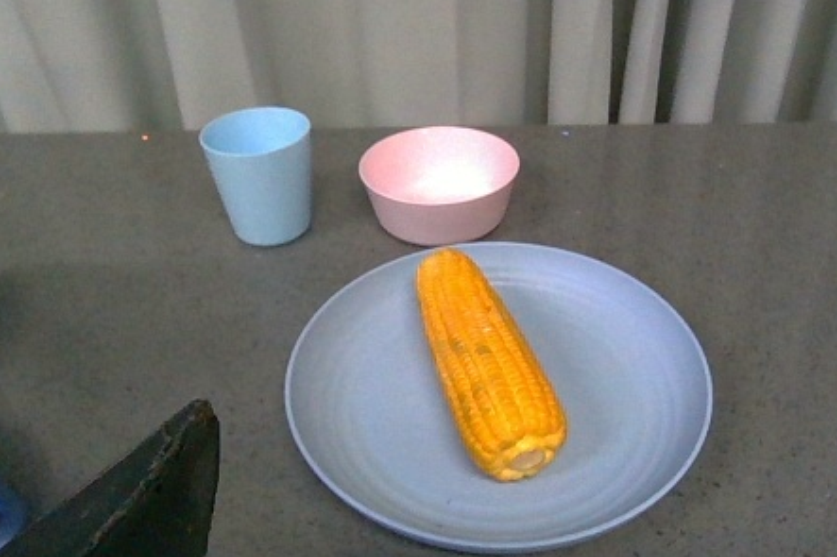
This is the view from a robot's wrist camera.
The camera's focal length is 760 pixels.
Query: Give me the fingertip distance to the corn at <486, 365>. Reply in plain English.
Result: The gap between the jaw tips and the corn at <486, 365> is about 27.6 cm.
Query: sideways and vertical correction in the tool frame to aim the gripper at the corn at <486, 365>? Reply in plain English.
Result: The alignment correction needed for the corn at <486, 365> in the gripper frame is 0.2 cm right and 16.8 cm down.
